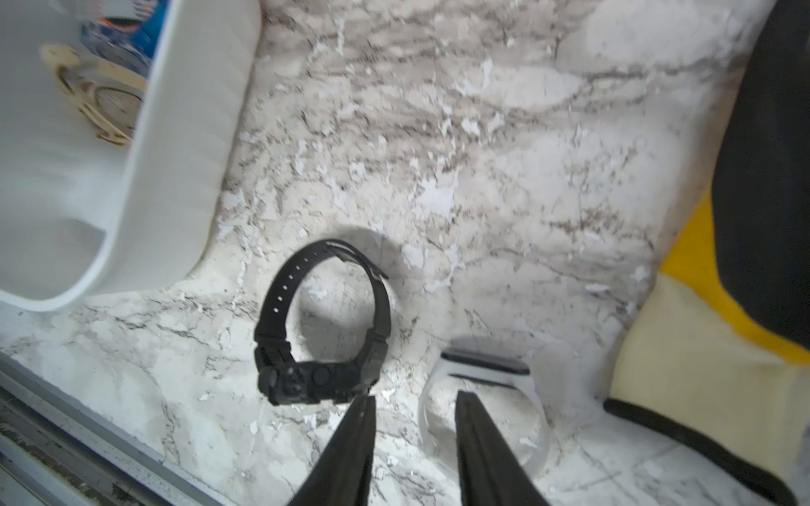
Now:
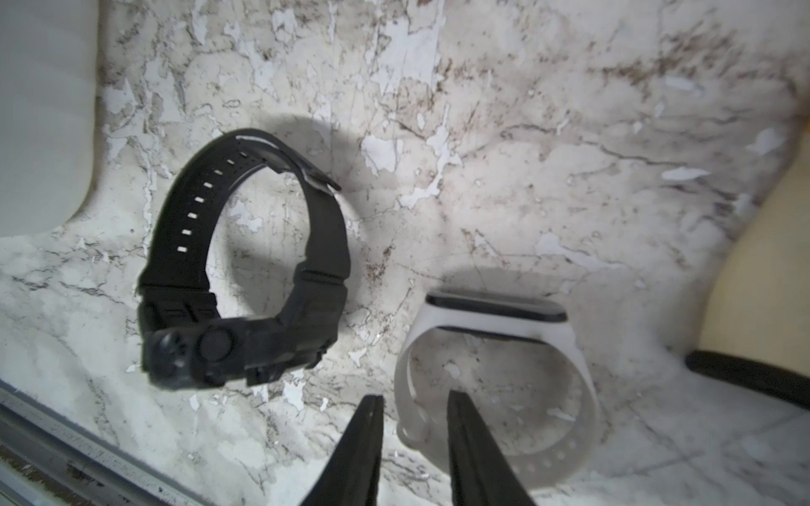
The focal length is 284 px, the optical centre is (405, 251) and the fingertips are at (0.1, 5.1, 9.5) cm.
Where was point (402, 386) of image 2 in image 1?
[420, 419]
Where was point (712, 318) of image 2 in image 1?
[617, 377]
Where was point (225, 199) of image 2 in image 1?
[303, 276]
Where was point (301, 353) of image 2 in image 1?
[361, 387]
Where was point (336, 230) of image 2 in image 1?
[385, 306]
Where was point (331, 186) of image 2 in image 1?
[382, 275]
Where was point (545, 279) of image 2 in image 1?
[517, 346]
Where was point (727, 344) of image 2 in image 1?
[627, 395]
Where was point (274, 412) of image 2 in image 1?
[319, 437]
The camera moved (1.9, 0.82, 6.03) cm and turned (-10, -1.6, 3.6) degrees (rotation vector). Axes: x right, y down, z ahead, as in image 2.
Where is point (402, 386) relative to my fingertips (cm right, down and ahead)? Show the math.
In image 1: (420, 419)
Lens distortion: small
Without the rotation = (420, 419) rotated by (10, 1.6, -3.6) degrees = (435, 357)
Shift in x = 435 − 402 = 33 px
Pixels from centre = 435 − 405 = 30 px
Depth = (focal length × move right − pixels from centre × move ahead) ÷ shift = (284 × 1.9 − 30 × 6.03) ÷ 33 = (539.6 − 180.9) ÷ 33 = 358.7 ÷ 33 = 10.9 cm
Right of the camera ≈ -0.1 cm
Down from the camera ≈ 4.8 cm
From the fingertips = (right, down, depth) − fingertips = (-0.1, 4.8, 10.9) − (0.1, 5.1, 9.5) = (-0.2, -0.3, 1.4) cm
Is that point where the fingertips would close? maybe
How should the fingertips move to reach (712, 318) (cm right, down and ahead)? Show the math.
In image 1: (617, 377)
Lens distortion: small
Without the rotation = (617, 377) rotated by (10, 1.6, -3.6) degrees = (623, 310)
Shift in x = 623 − 712 = -89 px
Pixels from centre = 623 − 405 = 218 px
Depth = (focal length × move right − pixels from centre × move ahead) ÷ shift = (284 × 1.9 − 218 × 6.03) ÷ (-89) = (539.6 − 1314.54) ÷ (-89) = -774.94 ÷ (-89) = 8.7 cm
Right of the camera = (x − centre x) × depth ÷ focal length = (712 − 405) × 8.7 ÷ 284 = 9.4 cm
Down from the camera = (y − centre y) × depth ÷ focal length = (318 − 251) × 8.7 ÷ 284 = 2.1 cm
From the fingertips = (right, down, depth) − fingertips = (9.4, 2.1, 8.7) − (0.1, 5.1, 9.5) = (9.3, -3.0, -0.8) cm
Is that point where the fingertips would close? no
